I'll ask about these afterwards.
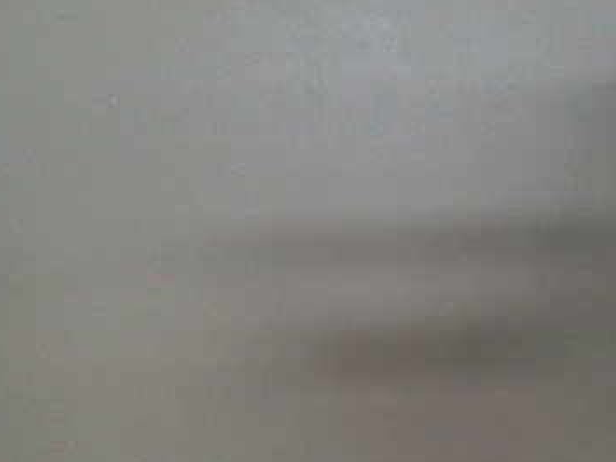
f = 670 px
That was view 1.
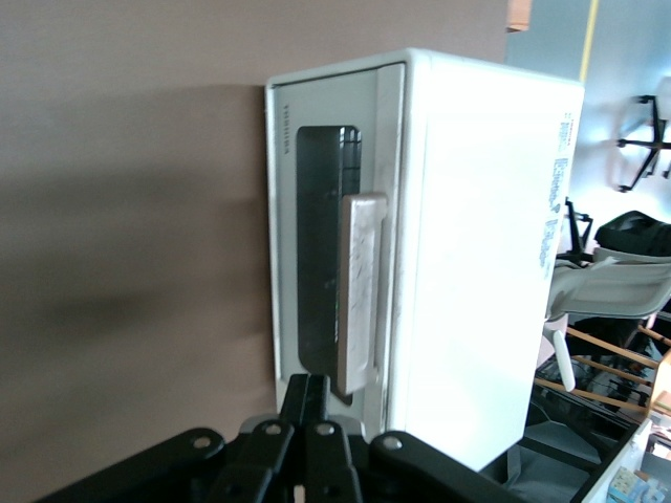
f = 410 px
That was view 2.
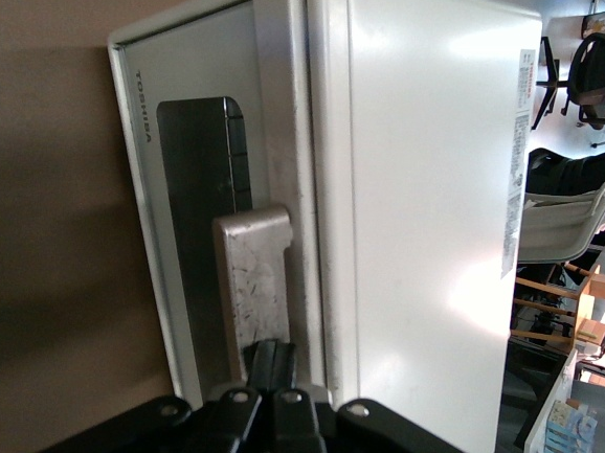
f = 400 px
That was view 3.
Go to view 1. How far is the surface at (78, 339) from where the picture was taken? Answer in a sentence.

The camera is 57.1 centimetres from the surface at (78, 339).

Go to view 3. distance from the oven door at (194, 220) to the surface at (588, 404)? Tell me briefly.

230.1 centimetres or so.

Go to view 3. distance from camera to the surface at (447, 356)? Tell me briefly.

Around 23.7 centimetres.

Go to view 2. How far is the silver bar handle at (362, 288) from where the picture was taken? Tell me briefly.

Maybe 25.9 centimetres.

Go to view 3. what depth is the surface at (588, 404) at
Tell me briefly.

About 185.6 centimetres from the camera.

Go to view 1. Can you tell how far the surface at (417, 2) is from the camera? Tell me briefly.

Around 49.6 centimetres.

